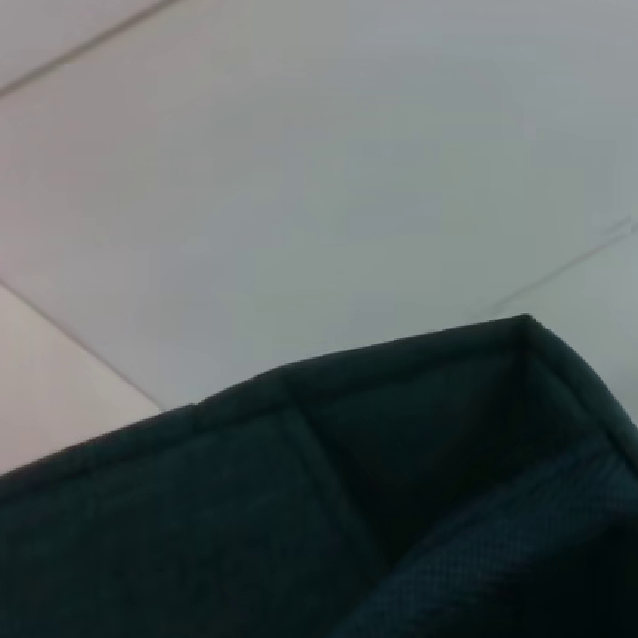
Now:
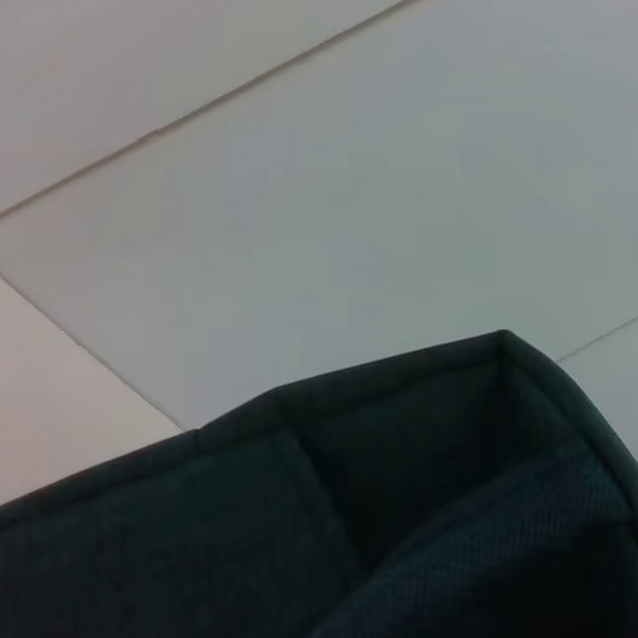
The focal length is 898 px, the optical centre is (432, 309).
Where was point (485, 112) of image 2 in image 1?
[424, 37]
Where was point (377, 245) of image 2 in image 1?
[314, 179]
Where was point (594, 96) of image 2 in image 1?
[538, 21]
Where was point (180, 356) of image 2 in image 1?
[110, 295]
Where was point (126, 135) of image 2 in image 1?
[36, 56]
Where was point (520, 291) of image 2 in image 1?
[465, 227]
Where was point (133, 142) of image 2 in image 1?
[45, 64]
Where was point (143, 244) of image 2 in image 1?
[63, 175]
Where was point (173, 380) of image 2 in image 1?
[104, 320]
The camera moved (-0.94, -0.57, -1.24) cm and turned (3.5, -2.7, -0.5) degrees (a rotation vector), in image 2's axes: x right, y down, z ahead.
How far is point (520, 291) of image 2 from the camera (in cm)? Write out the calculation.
Same point in image 1: (465, 227)
Lens distortion: small
Corrected for the turn = (465, 227) rotated by (-3.5, 2.7, 0.5) degrees = (508, 282)
Shift in x = 508 - 520 = -12 px
Pixels from centre = 508 - 432 = 76 px
Depth = (focal length * move right - pixels from centre * move ahead) / shift = (898 * (-0.94) - 76 * (-1.24)) / (-12) = (-844.12 - (-94.24)) / (-12) = -749.88 / (-12) = 62.5 cm
